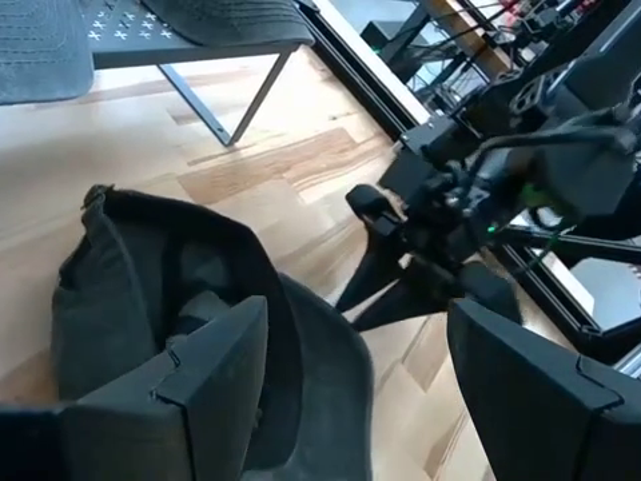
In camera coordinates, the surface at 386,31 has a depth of 2.211 meters.
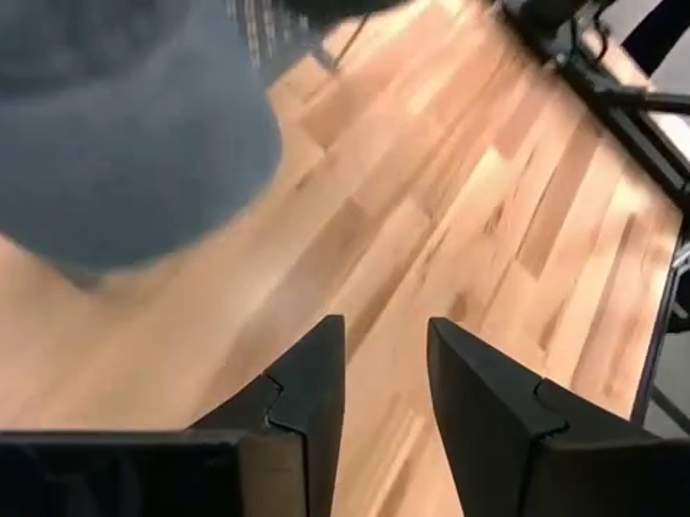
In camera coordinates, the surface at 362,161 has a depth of 0.462 meters.
